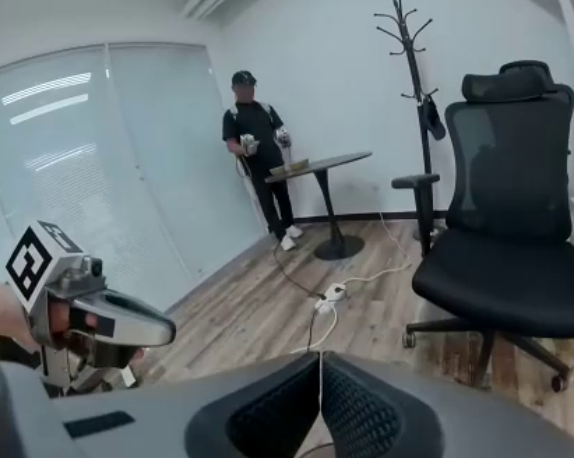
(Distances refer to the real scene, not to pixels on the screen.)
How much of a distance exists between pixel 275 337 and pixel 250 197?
1722mm

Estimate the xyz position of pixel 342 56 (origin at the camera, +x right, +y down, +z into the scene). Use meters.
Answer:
(0.416, -1.508, 1.538)

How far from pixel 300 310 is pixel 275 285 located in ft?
1.205

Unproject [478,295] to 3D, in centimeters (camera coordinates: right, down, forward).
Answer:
(41.2, 13.8, 33.0)

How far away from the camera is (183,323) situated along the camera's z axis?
4.499ft

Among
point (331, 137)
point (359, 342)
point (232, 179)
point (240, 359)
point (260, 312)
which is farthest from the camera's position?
point (232, 179)

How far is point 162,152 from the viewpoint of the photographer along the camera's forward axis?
5.572 ft

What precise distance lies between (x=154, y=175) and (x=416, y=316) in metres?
2.078

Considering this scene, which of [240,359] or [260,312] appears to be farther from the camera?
[260,312]

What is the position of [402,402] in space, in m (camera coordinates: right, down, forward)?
(0.038, 0.061, 0.052)

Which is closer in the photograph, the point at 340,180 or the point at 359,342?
the point at 359,342

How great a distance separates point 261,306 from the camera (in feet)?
4.278

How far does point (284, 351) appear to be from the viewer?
91.9cm

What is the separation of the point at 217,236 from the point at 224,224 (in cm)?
15.1

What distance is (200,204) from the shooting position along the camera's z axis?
196.1cm

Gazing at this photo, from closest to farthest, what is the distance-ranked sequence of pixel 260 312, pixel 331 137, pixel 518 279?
1. pixel 518 279
2. pixel 260 312
3. pixel 331 137

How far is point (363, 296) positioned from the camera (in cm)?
109.2

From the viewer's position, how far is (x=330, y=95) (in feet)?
5.773

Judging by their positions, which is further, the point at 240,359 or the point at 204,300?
the point at 204,300

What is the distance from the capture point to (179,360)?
1.040 meters

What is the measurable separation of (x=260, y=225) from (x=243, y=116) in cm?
122.2

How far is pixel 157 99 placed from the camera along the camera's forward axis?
1633mm

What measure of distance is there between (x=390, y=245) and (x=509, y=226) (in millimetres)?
1012
